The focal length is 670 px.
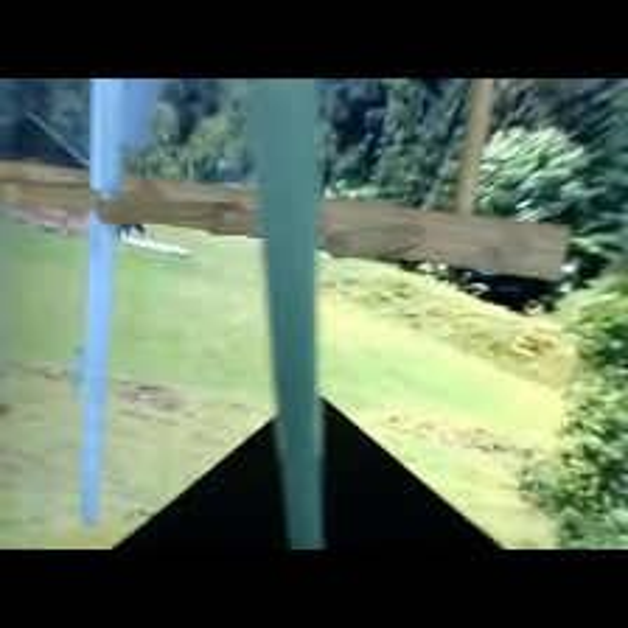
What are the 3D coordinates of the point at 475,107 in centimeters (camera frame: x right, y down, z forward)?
(6.7, -7.9, 24.6)

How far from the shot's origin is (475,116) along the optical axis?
0.25m

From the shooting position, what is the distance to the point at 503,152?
0.804ft

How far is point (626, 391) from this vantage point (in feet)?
0.78

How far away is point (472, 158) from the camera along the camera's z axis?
0.25m

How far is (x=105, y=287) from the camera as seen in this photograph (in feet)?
1.07

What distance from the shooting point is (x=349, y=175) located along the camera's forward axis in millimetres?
268

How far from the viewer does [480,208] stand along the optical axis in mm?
251

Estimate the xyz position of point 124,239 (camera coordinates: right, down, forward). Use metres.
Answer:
(-0.079, -0.040, 0.317)

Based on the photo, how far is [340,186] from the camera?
270mm

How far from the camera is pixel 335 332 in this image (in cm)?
28.0

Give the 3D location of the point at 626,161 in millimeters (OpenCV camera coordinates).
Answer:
(113, -56, 229)
